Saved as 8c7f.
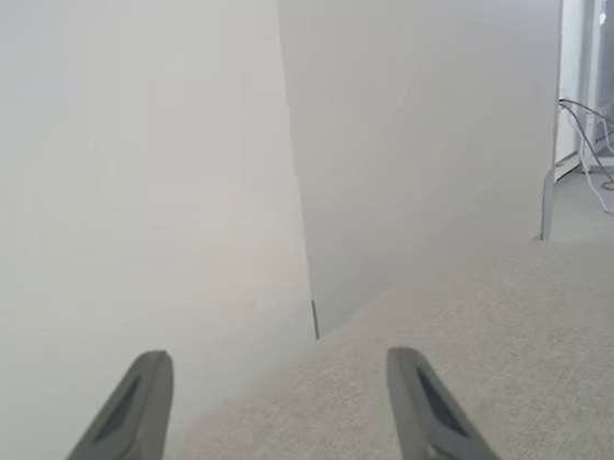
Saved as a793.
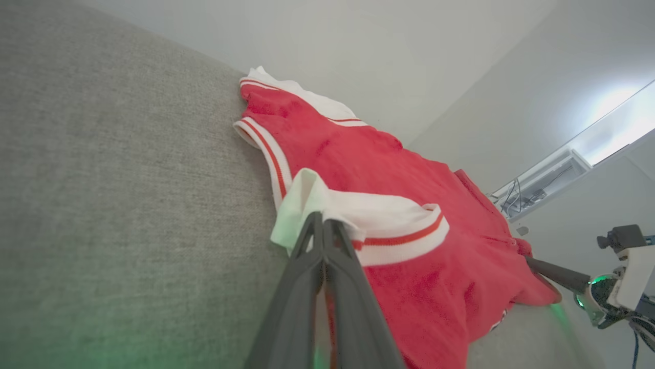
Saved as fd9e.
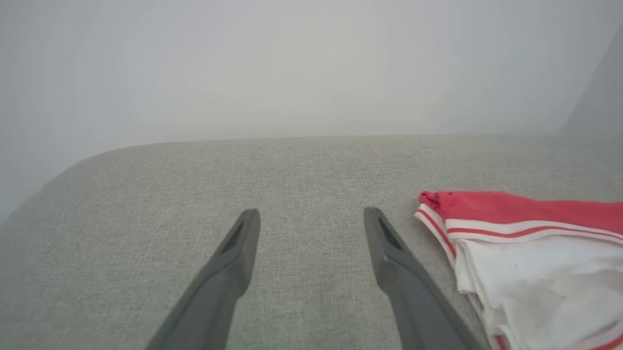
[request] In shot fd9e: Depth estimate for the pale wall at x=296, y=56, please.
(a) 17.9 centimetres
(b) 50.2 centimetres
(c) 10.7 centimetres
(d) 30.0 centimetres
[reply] (b) 50.2 centimetres
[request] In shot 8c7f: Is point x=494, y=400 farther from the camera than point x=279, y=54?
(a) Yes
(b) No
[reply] (b) No
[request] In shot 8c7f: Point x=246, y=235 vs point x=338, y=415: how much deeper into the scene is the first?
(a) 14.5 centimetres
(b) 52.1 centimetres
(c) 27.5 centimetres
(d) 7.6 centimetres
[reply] (c) 27.5 centimetres
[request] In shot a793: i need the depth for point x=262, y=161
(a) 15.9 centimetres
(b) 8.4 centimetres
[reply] (a) 15.9 centimetres
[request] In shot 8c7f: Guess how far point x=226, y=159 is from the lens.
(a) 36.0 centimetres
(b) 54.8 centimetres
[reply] (b) 54.8 centimetres
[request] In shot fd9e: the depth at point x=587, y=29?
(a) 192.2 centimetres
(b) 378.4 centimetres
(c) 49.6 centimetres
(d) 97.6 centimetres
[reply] (c) 49.6 centimetres
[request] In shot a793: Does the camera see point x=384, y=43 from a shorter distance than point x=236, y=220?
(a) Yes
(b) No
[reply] (b) No
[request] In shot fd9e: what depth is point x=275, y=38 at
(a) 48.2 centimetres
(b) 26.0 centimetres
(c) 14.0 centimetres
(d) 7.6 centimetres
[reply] (a) 48.2 centimetres
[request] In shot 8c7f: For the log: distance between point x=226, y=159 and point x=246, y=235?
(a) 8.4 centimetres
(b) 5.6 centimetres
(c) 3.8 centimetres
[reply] (a) 8.4 centimetres
